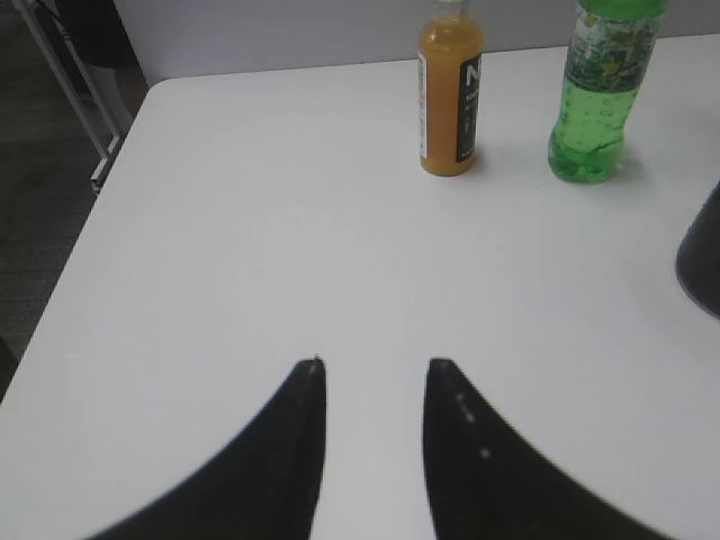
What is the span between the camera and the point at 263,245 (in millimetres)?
450

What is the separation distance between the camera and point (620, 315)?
1.273 ft

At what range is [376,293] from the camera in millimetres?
411

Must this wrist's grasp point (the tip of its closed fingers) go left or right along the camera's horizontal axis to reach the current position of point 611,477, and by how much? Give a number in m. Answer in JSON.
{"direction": "right", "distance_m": 0.138}

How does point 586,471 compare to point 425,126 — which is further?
point 425,126

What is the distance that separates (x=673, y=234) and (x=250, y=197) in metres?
0.349

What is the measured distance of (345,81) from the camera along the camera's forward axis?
615 millimetres

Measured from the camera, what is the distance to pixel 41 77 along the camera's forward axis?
2137 mm

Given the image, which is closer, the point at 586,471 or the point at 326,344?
the point at 586,471

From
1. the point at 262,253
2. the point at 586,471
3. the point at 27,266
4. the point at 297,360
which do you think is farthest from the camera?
the point at 27,266

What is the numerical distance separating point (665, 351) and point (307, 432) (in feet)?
1.141

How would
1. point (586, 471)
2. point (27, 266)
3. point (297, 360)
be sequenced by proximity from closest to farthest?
point (586, 471)
point (297, 360)
point (27, 266)

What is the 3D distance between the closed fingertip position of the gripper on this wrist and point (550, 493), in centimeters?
5.4

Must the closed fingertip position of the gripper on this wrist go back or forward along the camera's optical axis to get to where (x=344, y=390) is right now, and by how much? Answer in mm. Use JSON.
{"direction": "forward", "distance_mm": 238}

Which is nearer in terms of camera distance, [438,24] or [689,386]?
[689,386]

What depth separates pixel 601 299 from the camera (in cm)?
39.8

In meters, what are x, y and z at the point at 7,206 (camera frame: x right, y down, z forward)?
(-1.043, -0.141, 1.632)

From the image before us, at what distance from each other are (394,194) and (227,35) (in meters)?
0.282

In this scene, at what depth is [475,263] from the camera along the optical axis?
0.426 metres

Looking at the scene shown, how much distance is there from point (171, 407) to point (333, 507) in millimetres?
124

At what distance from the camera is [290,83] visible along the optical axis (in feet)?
2.022

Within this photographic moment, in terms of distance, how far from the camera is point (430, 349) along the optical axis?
37.7 centimetres

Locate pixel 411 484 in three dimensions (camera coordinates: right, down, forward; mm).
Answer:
(27, 131, 317)

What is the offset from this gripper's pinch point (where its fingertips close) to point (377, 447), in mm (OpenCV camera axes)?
(6, 83, 212)

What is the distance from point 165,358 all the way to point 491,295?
23.4 centimetres

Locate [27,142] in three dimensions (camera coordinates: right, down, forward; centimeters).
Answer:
(-111.5, -37.2, 185.0)

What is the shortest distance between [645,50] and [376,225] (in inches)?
9.01
